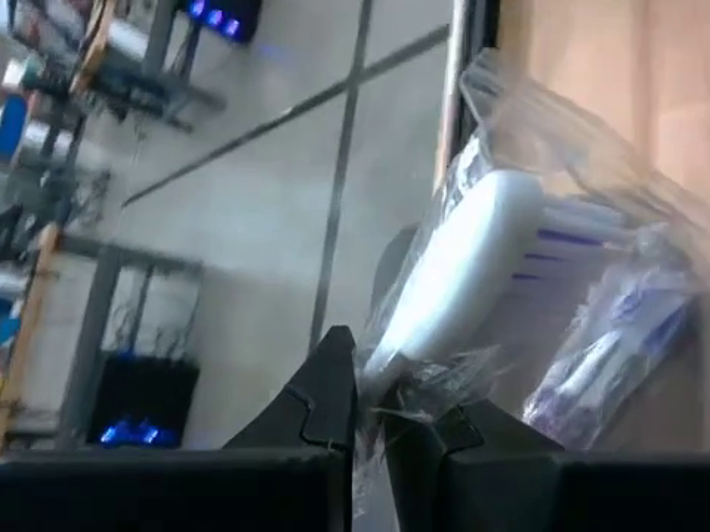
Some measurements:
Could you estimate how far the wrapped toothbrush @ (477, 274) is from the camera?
8 cm
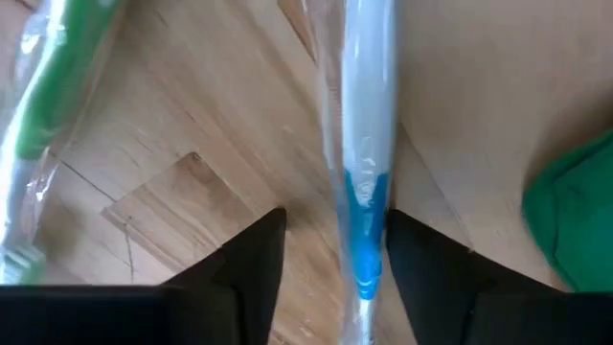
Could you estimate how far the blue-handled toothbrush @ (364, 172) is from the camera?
9 cm
